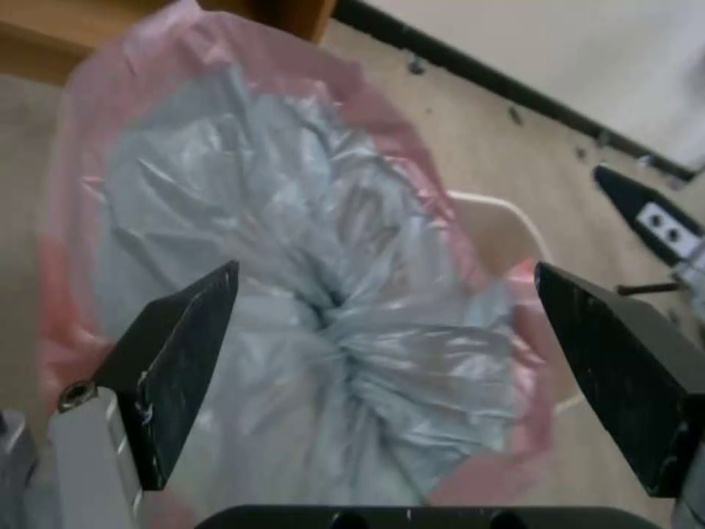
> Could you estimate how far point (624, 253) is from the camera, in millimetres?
The depth is 1213 millimetres.
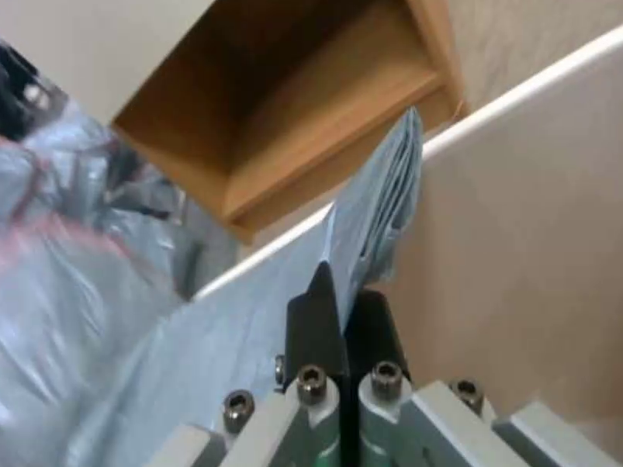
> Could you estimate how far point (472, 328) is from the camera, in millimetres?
The depth is 233 millimetres.
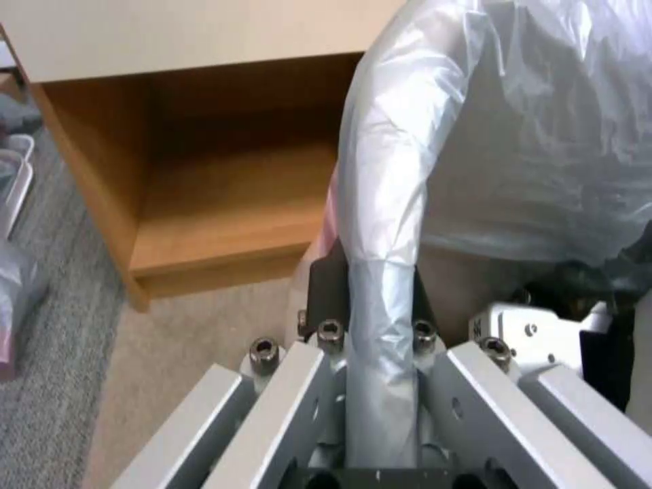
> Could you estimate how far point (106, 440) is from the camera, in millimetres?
The depth is 406 millimetres.
